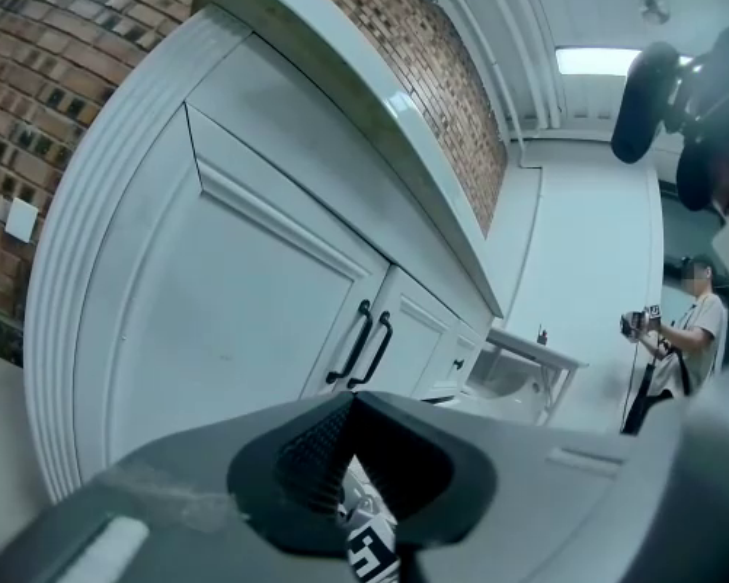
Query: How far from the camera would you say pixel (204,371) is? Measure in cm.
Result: 17.1
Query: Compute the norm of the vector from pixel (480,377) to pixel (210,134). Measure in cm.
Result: 170.1
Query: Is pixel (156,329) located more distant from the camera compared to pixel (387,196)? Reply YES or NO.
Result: NO
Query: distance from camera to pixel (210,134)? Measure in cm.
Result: 11.7
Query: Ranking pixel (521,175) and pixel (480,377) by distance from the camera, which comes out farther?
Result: pixel (521,175)
